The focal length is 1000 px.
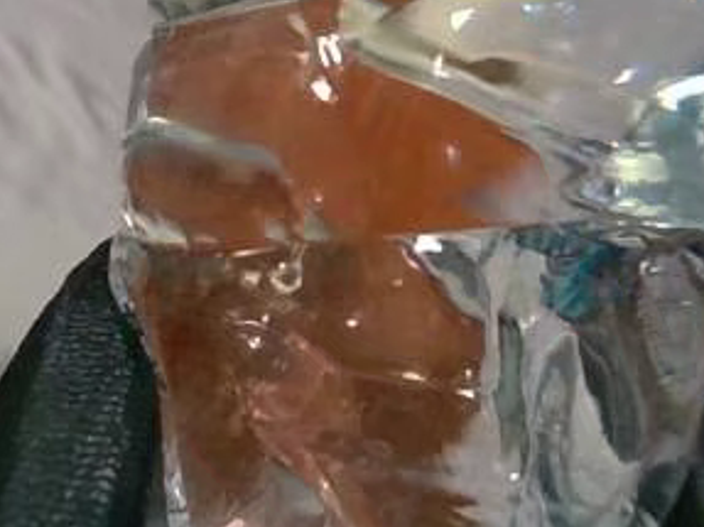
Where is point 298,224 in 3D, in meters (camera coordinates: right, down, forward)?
(-0.004, -0.003, 0.074)

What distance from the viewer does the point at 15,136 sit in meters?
0.762

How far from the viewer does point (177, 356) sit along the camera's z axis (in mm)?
74

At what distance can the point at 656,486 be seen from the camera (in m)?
0.066

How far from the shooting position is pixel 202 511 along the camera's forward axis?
0.076 metres

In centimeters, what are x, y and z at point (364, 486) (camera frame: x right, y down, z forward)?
(0.1, 1.6, 7.4)

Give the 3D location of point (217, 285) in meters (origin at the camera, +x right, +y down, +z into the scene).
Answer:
(-0.010, 0.002, 0.074)

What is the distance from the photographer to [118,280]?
75 mm

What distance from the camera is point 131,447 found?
2.57 inches

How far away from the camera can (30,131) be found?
766mm

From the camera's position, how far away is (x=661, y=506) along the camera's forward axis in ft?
0.218

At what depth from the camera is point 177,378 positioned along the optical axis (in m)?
0.074
